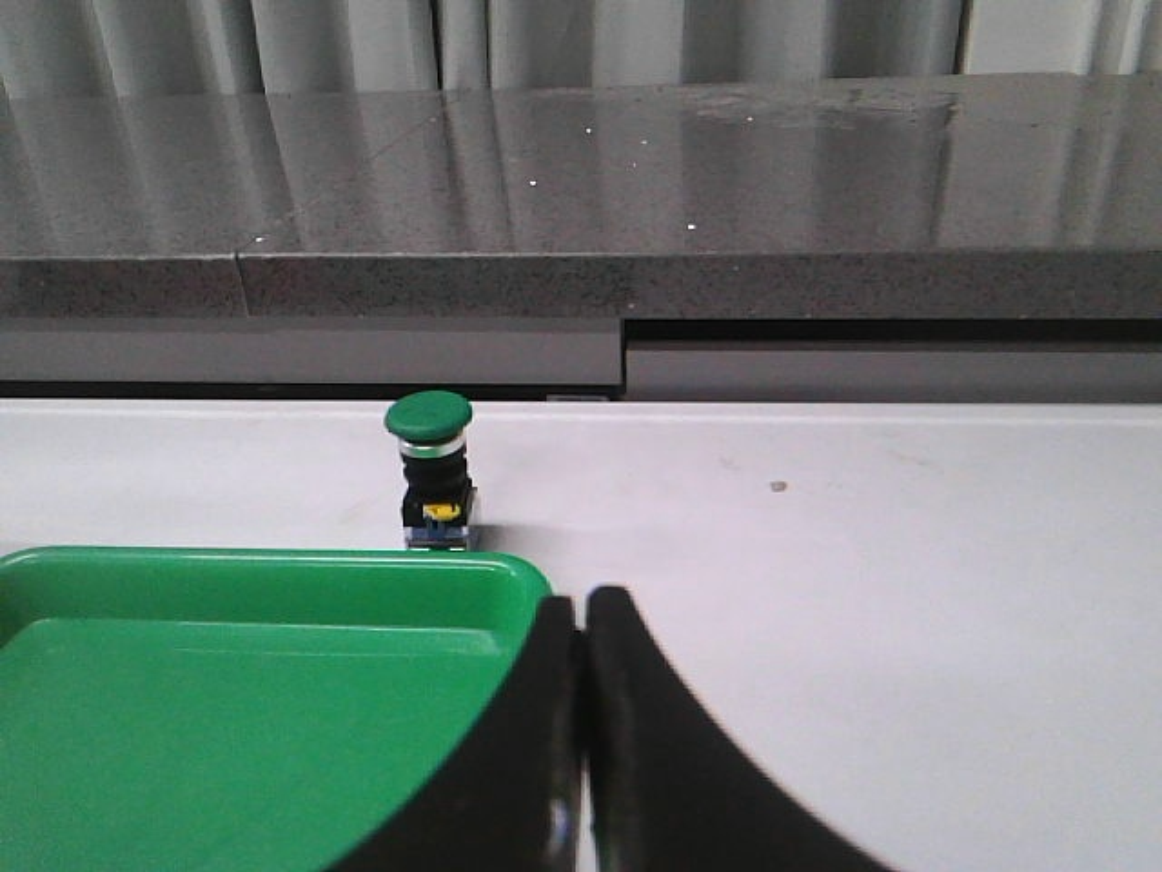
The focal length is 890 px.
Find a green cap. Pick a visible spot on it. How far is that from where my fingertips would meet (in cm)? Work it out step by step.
Where the fingertips would meet: at (598, 660), depth ≈ 11.7 cm
Green cap: at (429, 416), depth ≈ 38.9 cm
Forward = object depth - fingertip depth = 38.9 - 11.7 = 27.2 cm
Right of the fingertips ≈ -6.7 cm
Down from the fingertips ≈ -3.1 cm
Straight-line distance = sqrt(forward^2 + right^2 + down^2) = sqrt(27.2^2 + (-6.7)^2 + (-3.1)^2) = 28.2 cm
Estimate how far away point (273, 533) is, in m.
0.449
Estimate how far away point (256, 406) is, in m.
0.572
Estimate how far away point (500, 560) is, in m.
0.376
